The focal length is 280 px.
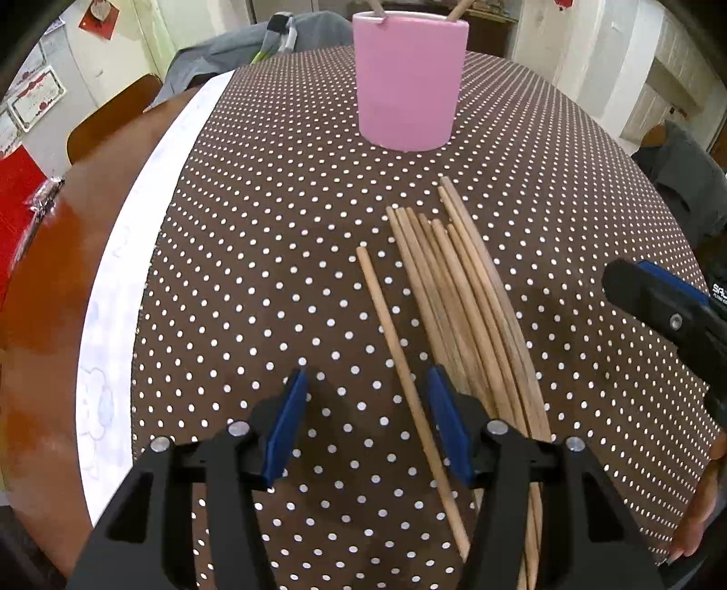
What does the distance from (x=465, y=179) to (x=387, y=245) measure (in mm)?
83

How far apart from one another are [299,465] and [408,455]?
47mm

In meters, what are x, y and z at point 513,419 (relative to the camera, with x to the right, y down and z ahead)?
(0.068, 0.053, 0.108)

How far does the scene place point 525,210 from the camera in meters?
0.160

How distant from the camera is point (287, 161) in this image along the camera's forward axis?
18.5 cm

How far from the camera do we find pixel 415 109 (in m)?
0.155

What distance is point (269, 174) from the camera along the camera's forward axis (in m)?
0.179

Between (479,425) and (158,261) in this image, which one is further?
(158,261)

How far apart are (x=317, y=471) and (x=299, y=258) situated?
0.108 m

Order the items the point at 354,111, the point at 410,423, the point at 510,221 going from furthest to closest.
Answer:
1. the point at 354,111
2. the point at 510,221
3. the point at 410,423

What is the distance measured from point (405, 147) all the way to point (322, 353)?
0.158 metres

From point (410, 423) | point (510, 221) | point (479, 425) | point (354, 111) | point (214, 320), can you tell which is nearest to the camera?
point (479, 425)

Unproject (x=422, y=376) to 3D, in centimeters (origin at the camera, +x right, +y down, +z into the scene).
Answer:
(2.5, 3.2, 12.1)

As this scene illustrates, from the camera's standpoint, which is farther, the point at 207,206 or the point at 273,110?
the point at 273,110

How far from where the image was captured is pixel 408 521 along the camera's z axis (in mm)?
93

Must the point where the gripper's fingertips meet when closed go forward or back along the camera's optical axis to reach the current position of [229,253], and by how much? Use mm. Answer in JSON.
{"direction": "forward", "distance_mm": 20}

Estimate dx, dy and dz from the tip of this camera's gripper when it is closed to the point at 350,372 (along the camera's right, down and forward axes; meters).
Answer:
(-0.007, -0.004, -0.009)

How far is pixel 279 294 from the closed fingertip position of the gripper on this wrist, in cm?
6.0

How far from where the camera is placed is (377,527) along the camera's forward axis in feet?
0.301

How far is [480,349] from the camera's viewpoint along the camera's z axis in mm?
121

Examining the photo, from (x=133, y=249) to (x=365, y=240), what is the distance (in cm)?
18.1

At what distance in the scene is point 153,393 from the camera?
11.6 centimetres

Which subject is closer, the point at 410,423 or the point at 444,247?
the point at 410,423

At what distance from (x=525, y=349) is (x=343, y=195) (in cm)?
13.7

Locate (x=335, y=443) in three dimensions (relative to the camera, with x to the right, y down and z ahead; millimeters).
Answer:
(-13, 60, 109)

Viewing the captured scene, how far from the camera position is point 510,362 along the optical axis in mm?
119

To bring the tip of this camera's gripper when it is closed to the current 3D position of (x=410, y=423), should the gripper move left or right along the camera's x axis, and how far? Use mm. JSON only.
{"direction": "right", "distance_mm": 19}
